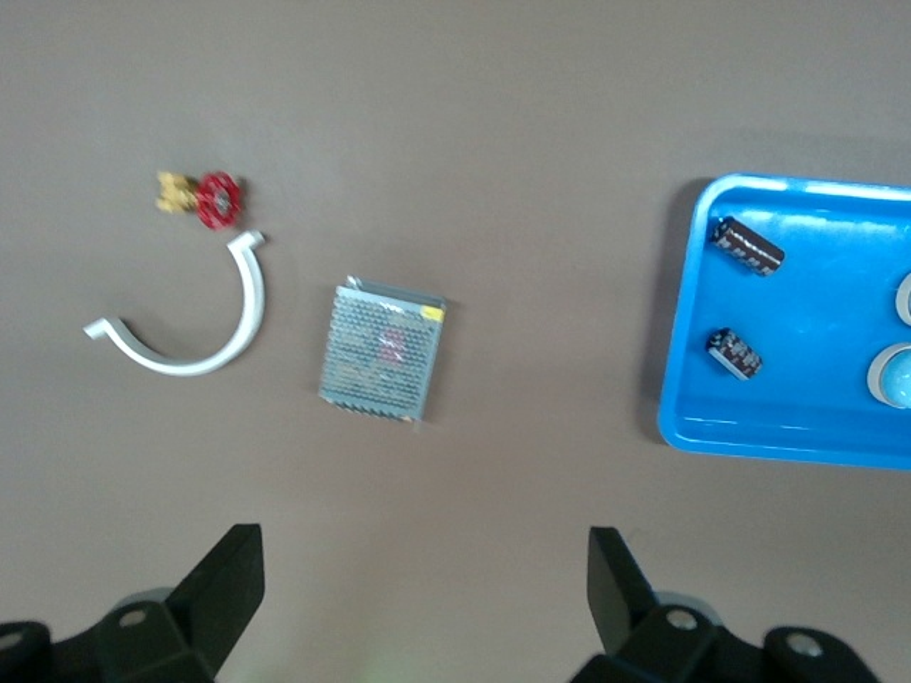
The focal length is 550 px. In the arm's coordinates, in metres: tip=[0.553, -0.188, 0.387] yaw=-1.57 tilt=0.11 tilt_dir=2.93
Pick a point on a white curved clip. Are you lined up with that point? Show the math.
White curved clip: at (242, 248)
Going straight down, the gripper lands at: (458, 335)
Error right in the picture ≈ -0.200 m
Error up in the picture ≈ 0.089 m
Picture right, in the arm's axes = (cos(yaw), sin(yaw)) = (cos(-1.57), sin(-1.57)) = (0.001, -1.000)
Picture up, in the arm's axes = (-sin(yaw), cos(yaw)) = (1.000, 0.001)
Move = error right × picture right + error up × picture up = -0.200 × (0.001, -1.000) + 0.089 × (1.000, 0.001) = (0.089, 0.200) m
Target = tip + move = (0.553, -0.188) + (0.089, 0.200) = (0.642, 0.012) m
Length of the move = √(0.089² + 0.200²) = 0.219 m
Lined up (within 0.02 m)? 0.219 ≥ 0.02, so no
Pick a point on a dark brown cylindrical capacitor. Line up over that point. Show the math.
Dark brown cylindrical capacitor: at (732, 235)
Going straight down, the gripper lands at: (458, 335)
Error right in the picture ≈ 0.248 m
Error up in the picture ≈ 0.094 m
Picture right, in the arm's axes = (cos(yaw), sin(yaw)) = (cos(-1.57), sin(-1.57)) = (0.001, -1.000)
Picture up, in the arm's axes = (-sin(yaw), cos(yaw)) = (1.000, 0.001)
Move = error right × picture right + error up × picture up = 0.248 × (0.001, -1.000) + 0.094 × (1.000, 0.001) = (0.094, -0.248) m
Target = tip + move = (0.553, -0.188) + (0.094, -0.248) = (0.647, -0.436) m
Length of the move = √(0.094² + (-0.248)²) = 0.265 m
Lined up before the move (within 0.02 m)? 0.265 ≥ 0.02, so no
